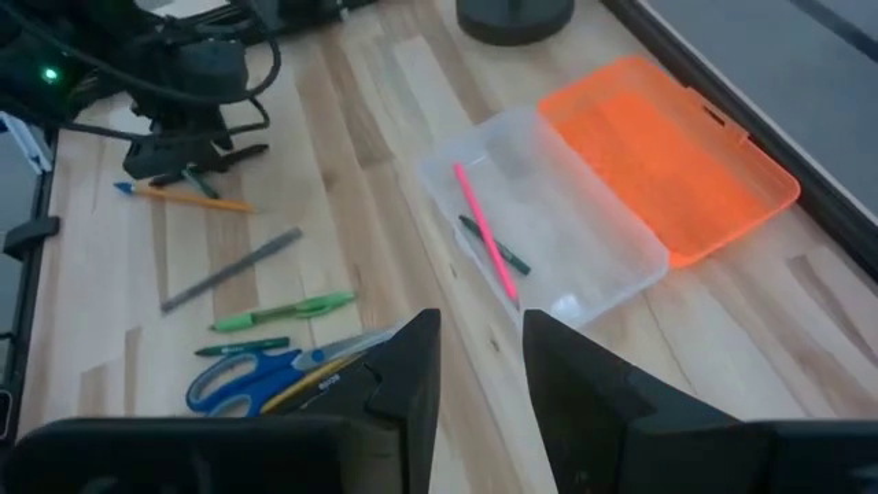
Prompt: Determine the left-right offset of the pink pencil from the fingertips. Use a full sentence.
Response: In the left-right direction, the pink pencil is displaced from the claw by 49 mm to the right.

Prompt: you're the gripper. is the dark green pen at 471,225 less than 200 mm from your fingertips? True or false?
Response: False.

